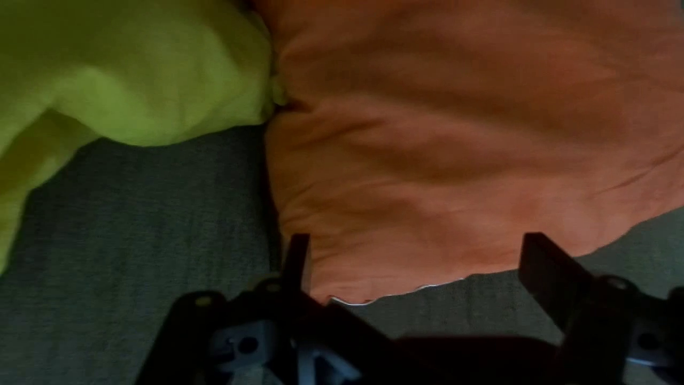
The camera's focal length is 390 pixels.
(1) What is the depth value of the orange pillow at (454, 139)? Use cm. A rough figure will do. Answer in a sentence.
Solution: The estimated depth of the orange pillow at (454, 139) from the camera is 25 centimeters.
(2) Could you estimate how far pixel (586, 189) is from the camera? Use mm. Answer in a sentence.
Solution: Looking through the camera, pixel (586, 189) is about 263 millimeters away.
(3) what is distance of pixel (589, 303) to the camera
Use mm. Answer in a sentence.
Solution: The distance between the lens and pixel (589, 303) is 99 millimeters.
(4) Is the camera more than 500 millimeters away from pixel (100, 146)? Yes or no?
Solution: No.
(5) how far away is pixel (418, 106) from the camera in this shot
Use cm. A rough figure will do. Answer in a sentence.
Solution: From the viewpoint of this photo, pixel (418, 106) is 25 centimeters away.
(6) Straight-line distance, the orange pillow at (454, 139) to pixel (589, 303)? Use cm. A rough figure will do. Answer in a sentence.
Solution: The direct distance between the orange pillow at (454, 139) and pixel (589, 303) works out to 16 centimeters.
